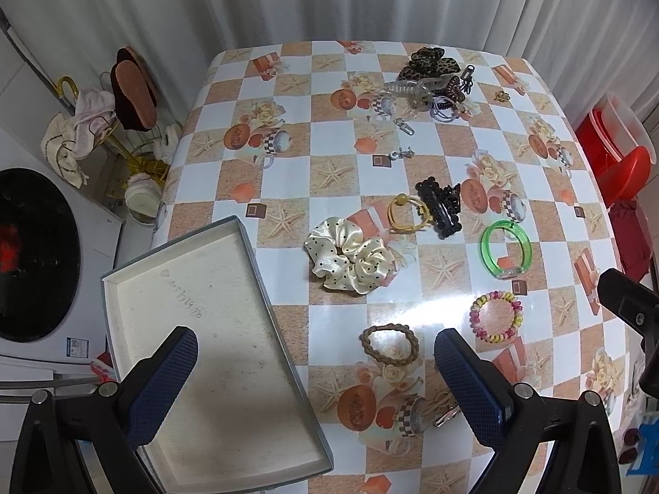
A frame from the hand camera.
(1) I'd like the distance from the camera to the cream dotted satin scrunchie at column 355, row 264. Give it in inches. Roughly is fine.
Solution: 11 in
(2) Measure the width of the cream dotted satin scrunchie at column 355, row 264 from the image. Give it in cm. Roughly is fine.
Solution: 10 cm
